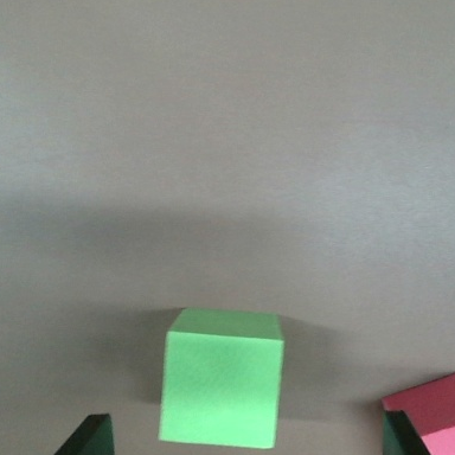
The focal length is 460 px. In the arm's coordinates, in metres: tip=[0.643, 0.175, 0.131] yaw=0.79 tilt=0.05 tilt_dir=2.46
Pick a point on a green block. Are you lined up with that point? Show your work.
Green block: pixel (222, 373)
Going straight down, the gripper lands at: (257, 354)
Gap right in the picture ≈ -0.019 m
Gap up in the picture ≈ -0.011 m
Picture right, in the arm's axes = (cos(yaw), sin(yaw)) = (cos(0.79), sin(0.79)) = (0.704, 0.710)
Picture up, in the arm's axes = (-sin(yaw), cos(yaw)) = (-0.710, 0.704)
Move = gap right × picture right + gap up × picture up = -0.019 × (0.704, 0.710) + (-0.011) × (-0.710, 0.704) = (-0.006, -0.021) m
Target = tip + move = (0.643, 0.175) + (-0.006, -0.021) = (0.637, 0.154) m
Length of the move = √((-0.006)² + (-0.021)²) = 0.022 m
Lined up (within 0.02 m)? 0.022 ≥ 0.02, so no
